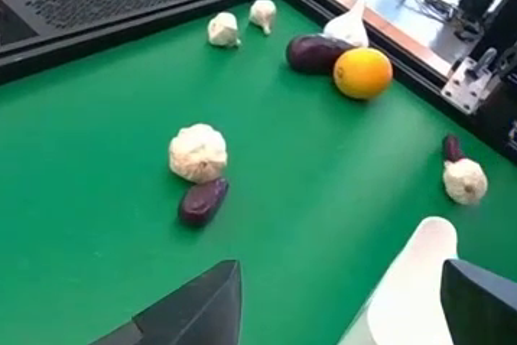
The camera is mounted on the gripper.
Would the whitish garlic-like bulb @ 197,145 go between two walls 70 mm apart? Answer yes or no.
yes

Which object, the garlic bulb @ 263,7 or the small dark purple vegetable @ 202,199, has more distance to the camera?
garlic bulb

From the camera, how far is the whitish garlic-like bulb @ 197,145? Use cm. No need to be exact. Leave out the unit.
36

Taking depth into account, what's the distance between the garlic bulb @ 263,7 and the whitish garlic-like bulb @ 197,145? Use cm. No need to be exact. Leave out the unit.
30

